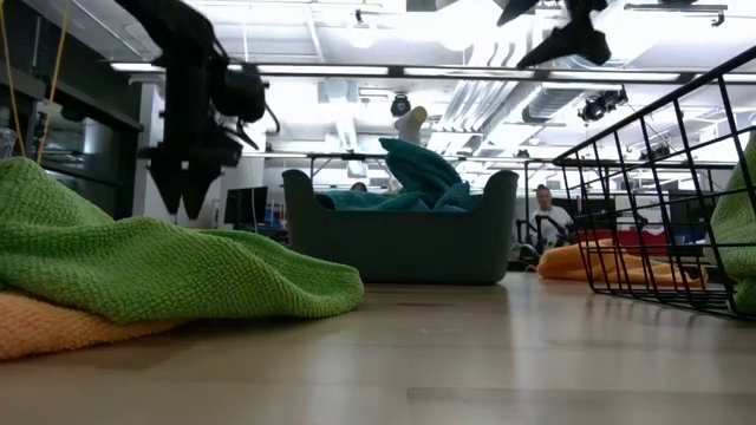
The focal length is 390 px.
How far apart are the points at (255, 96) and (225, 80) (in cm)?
4.6
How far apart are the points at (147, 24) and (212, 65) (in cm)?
9.1
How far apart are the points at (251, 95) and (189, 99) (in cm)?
8.6
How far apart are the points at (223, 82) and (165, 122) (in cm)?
9.8
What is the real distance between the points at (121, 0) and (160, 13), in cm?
5.5
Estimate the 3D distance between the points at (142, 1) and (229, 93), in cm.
14.5
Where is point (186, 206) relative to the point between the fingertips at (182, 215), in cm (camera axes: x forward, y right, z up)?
-3.0, 2.0, 1.3
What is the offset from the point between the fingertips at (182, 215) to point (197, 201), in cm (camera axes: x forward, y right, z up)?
-2.2, 3.3, 2.0
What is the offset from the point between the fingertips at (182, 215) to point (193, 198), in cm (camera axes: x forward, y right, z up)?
-2.9, 2.9, 2.3
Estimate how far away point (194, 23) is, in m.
0.52
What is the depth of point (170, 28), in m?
0.50
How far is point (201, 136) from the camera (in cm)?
53.6
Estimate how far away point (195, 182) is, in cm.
52.5
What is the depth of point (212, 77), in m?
0.55
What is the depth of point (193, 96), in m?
0.52
